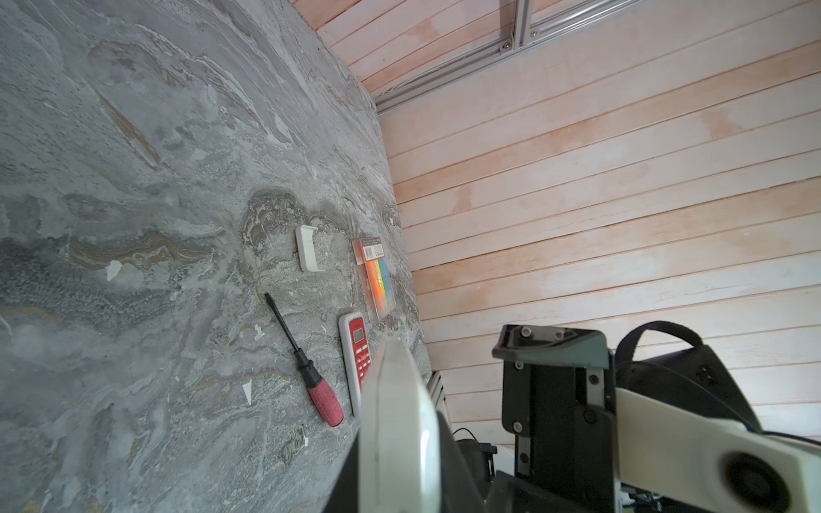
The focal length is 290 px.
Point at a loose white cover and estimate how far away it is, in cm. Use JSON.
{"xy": [308, 248], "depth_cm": 35.9}
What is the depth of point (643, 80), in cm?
64.7
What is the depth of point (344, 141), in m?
0.535
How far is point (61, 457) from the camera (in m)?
0.146
